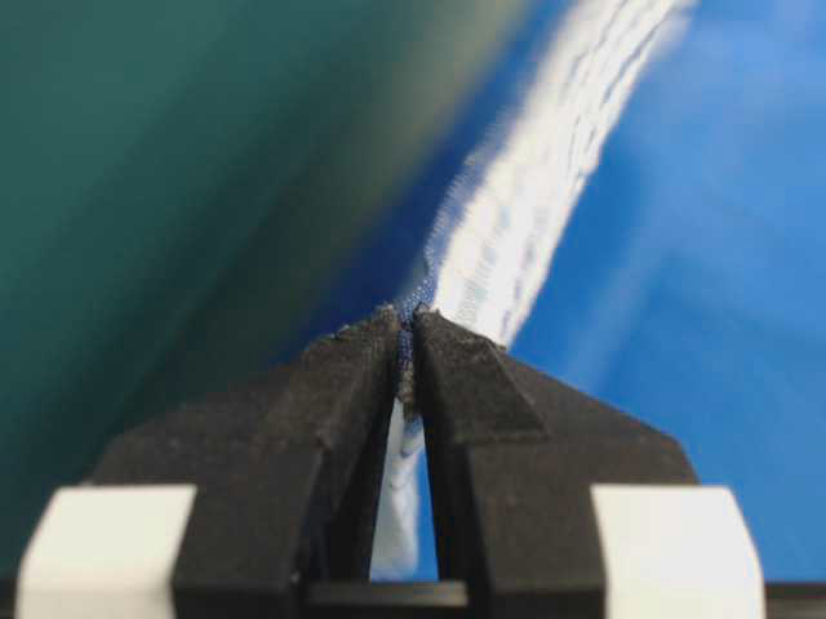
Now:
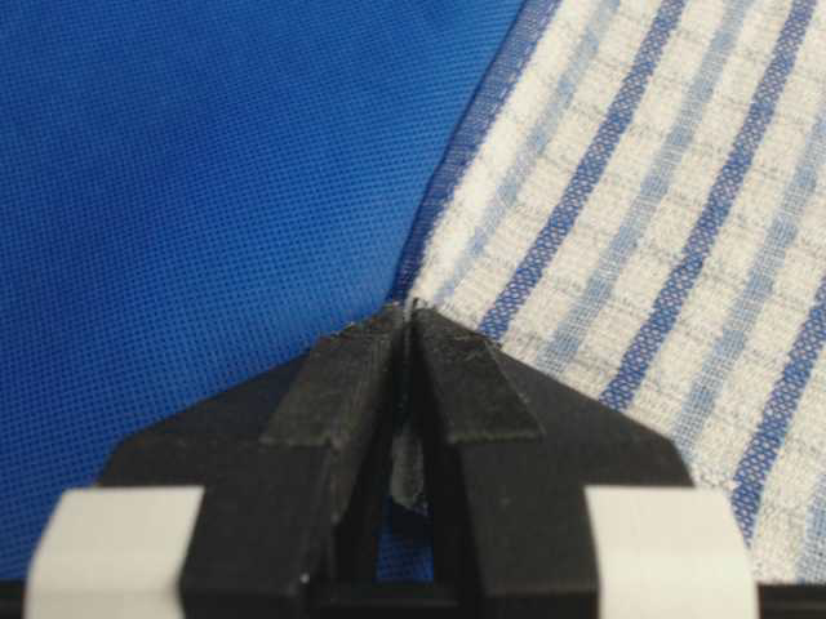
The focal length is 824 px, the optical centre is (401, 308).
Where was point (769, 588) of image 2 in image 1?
on the gripper
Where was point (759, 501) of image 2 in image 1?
moved
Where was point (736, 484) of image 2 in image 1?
moved
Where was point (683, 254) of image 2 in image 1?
out of view
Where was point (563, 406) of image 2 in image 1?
on the gripper
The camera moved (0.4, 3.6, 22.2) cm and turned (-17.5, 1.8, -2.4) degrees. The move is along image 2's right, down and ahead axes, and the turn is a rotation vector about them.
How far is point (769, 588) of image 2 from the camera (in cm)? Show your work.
Match in image 1: it moves with the camera, so can't triangulate
Depth by eye ≈ 8.5 cm
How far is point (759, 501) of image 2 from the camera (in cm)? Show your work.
Match in image 1: it moved, so can't triangulate
Depth by eye ≈ 8.8 cm
